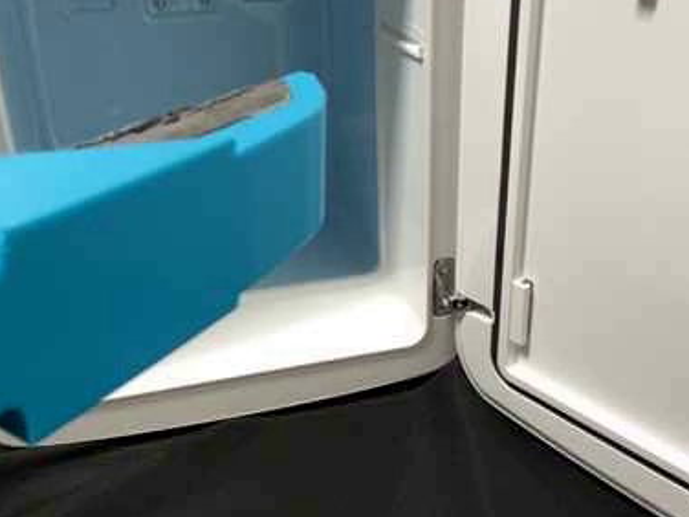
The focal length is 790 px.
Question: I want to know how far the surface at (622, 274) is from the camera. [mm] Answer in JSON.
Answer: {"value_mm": 341}

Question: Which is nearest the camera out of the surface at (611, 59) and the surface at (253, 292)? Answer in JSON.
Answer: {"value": "surface at (611, 59)"}

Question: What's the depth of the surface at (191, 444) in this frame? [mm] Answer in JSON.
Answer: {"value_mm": 418}

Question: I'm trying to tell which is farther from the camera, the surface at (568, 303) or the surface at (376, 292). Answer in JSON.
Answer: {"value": "surface at (376, 292)"}

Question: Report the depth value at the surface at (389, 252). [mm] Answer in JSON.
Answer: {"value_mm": 488}

